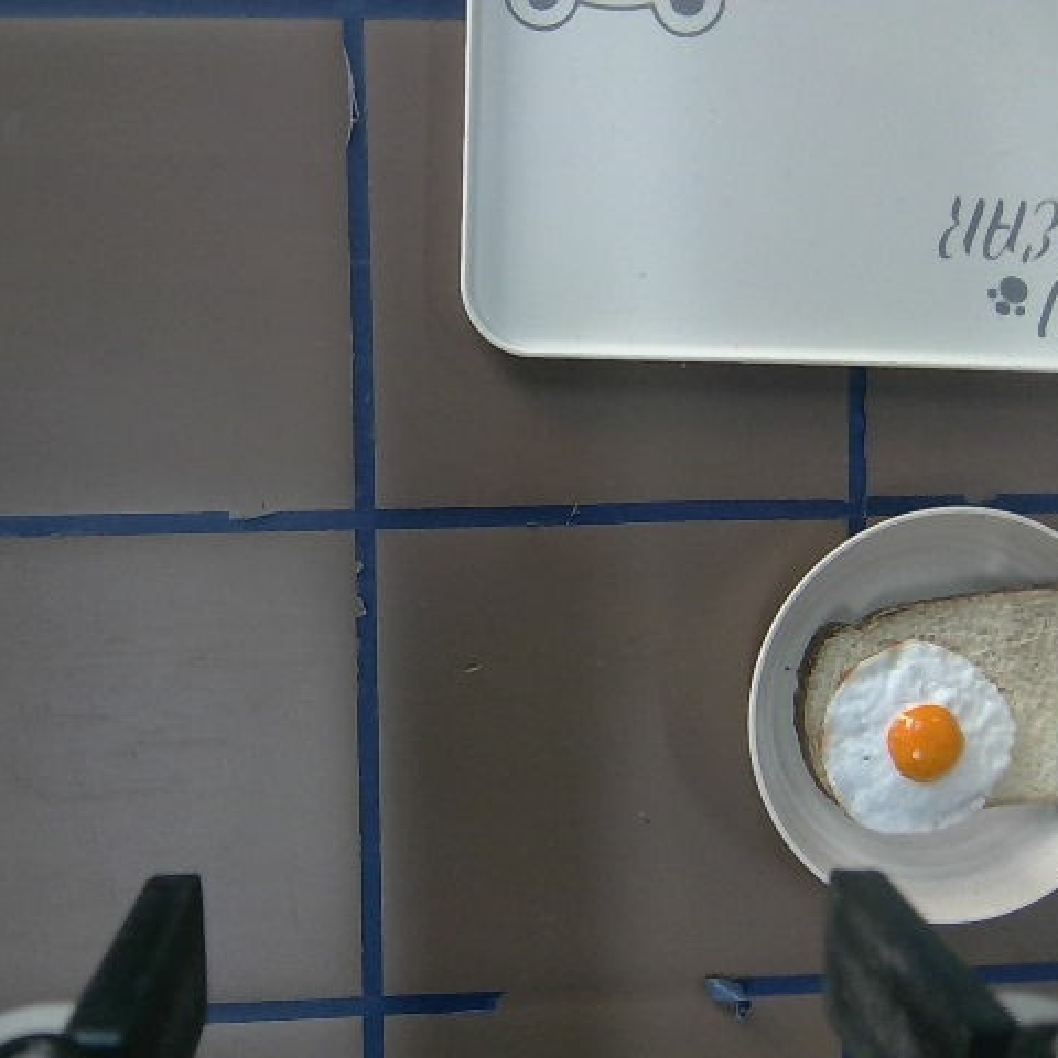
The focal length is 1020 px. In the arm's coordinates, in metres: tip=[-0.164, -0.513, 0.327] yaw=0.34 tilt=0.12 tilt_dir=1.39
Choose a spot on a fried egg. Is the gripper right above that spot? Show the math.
Fried egg: at (918, 728)
Spot straight below the gripper: (417, 649)
Gap right in the picture ≈ 0.229 m
Gap up in the picture ≈ -0.039 m
Picture right, in the arm's axes = (cos(yaw), sin(yaw)) = (cos(0.34), sin(0.34)) = (0.943, 0.333)
Picture up, in the arm's axes = (-sin(yaw), cos(yaw)) = (-0.333, 0.943)
Move = gap right × picture right + gap up × picture up = 0.229 × (0.943, 0.333) + (-0.039) × (-0.333, 0.943) = (0.229, 0.039) m
Target = tip + move = (-0.164, -0.513) + (0.229, 0.039) = (0.065, -0.474) m
Distance to move = √(0.229² + 0.039²) = 0.232 m
Lined up (within 0.02 m)? 0.232 ≥ 0.02, so no
